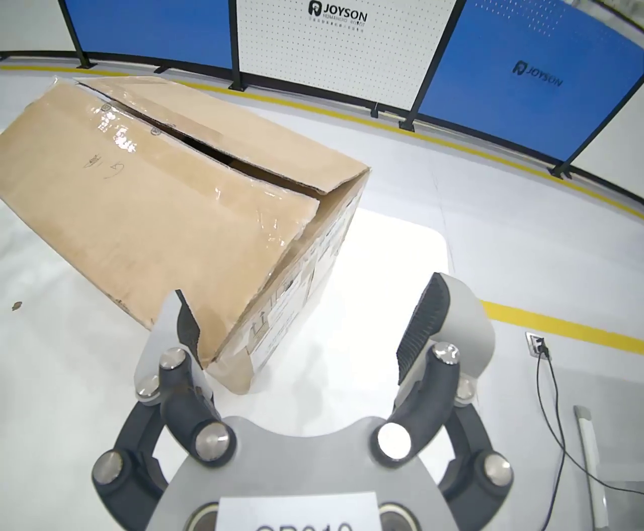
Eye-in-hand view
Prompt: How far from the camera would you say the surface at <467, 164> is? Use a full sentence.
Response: From where the picture was taken, the surface at <467, 164> is about 189.6 cm away.

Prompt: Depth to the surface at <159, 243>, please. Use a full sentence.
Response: Relative to the camera, the surface at <159, 243> sits at a depth of 17.8 cm.

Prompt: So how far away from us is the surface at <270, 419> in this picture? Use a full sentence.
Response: Seen from the camera, the surface at <270, 419> lies at a depth of 26.6 cm.

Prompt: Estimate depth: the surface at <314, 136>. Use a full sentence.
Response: The depth of the surface at <314, 136> is 174.0 cm.

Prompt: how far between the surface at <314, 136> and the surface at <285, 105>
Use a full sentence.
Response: The estimated distance from the surface at <285, 105> to the surface at <314, 136> is 48.3 cm.

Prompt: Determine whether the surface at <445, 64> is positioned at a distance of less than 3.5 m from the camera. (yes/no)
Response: yes

